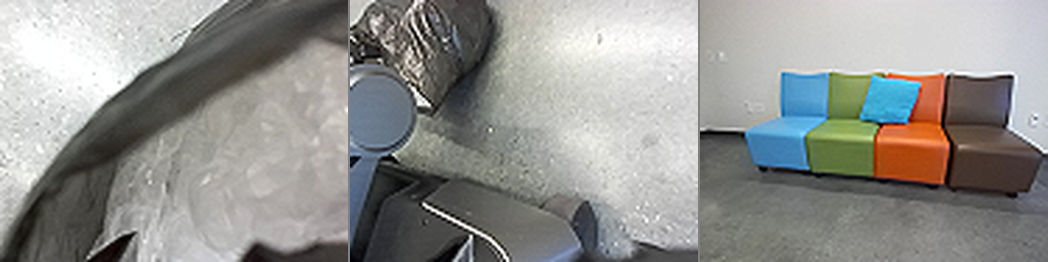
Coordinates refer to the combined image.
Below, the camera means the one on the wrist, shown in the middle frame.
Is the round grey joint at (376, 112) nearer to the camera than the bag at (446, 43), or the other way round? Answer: Should be the round grey joint.
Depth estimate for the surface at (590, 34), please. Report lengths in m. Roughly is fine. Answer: About 0.52 meters from the camera.
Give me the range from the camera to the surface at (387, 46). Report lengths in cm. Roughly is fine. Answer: It's about 50 centimeters away.
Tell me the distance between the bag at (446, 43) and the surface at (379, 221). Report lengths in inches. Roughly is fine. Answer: Just about 14 inches.
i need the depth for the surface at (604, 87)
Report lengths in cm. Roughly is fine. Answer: 48 centimeters, roughly.
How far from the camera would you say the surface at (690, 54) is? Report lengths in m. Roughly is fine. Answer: 0.42 meters.
